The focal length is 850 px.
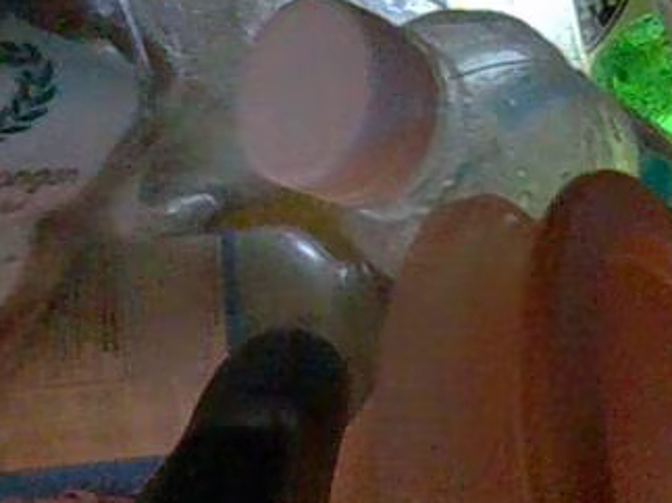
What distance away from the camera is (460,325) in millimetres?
102

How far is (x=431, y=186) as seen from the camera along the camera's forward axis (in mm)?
138

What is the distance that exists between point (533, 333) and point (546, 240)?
0.017 meters

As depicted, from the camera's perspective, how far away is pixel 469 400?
0.093 meters

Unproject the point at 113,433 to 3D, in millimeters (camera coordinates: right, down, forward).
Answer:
(-57, 47, 224)

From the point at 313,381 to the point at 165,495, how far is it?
0.087 ft

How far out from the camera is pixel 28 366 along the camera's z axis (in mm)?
218

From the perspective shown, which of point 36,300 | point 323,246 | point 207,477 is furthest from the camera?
point 323,246

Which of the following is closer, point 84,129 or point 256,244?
point 84,129

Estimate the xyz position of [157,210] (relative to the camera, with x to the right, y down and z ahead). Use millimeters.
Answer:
(-46, -10, 236)

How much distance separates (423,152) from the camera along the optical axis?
132 mm

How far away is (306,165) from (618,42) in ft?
0.740

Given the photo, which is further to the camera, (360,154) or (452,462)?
(360,154)

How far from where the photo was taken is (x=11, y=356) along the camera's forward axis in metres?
0.216

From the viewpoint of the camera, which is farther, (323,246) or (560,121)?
(323,246)

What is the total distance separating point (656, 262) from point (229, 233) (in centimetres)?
13.7

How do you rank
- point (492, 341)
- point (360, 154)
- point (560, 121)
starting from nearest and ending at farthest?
point (492, 341) < point (360, 154) < point (560, 121)

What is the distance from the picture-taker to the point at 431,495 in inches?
3.45

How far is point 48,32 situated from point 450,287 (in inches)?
3.33

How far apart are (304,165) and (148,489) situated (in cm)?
6.4

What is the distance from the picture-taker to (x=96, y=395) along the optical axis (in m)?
0.222

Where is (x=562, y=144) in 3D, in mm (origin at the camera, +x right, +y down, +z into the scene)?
(42, -20, 154)

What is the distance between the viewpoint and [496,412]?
3.56 inches
